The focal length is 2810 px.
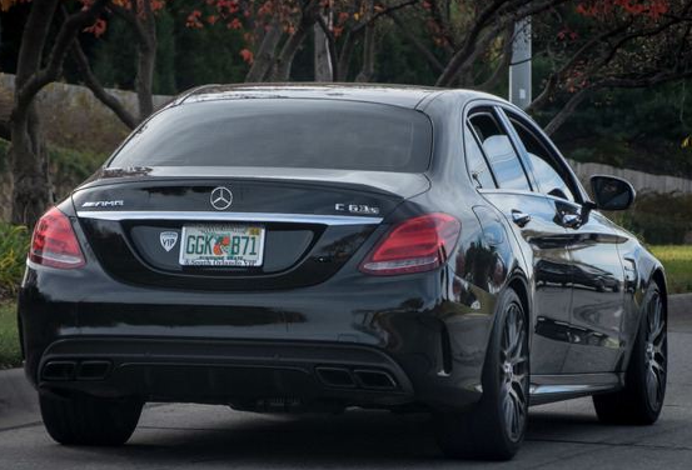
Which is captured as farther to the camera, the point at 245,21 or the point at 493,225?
the point at 245,21

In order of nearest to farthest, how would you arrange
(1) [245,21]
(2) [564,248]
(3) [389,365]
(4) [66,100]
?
(3) [389,365] → (2) [564,248] → (4) [66,100] → (1) [245,21]

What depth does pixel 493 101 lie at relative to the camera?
537 inches

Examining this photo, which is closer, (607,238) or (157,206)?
(157,206)

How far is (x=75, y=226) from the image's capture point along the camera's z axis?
36.9ft

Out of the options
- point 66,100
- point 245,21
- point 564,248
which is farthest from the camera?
point 245,21

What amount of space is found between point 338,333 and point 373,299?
0.61ft

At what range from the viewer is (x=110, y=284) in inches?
429

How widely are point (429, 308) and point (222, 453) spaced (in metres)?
2.06

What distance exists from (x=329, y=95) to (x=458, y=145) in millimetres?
800

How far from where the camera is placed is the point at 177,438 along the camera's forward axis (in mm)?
13447

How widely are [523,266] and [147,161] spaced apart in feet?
5.57

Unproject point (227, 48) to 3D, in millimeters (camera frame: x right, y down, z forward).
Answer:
(-2985, -4697, 70623)

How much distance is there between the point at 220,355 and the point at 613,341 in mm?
4172

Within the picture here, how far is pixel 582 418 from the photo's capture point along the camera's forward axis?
51.5 feet

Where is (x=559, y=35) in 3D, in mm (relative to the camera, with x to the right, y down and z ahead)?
(2851, -2659, 37499)

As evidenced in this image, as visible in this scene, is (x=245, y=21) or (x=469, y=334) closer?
(x=469, y=334)

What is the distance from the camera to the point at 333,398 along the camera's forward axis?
10.8 metres

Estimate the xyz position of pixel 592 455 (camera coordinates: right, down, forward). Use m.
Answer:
(1.10, 0.99, 12.61)

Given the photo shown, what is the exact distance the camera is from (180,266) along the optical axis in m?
10.8

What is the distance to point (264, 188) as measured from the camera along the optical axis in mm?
10910

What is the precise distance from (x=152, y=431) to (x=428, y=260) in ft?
11.7

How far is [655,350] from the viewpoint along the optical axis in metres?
15.6
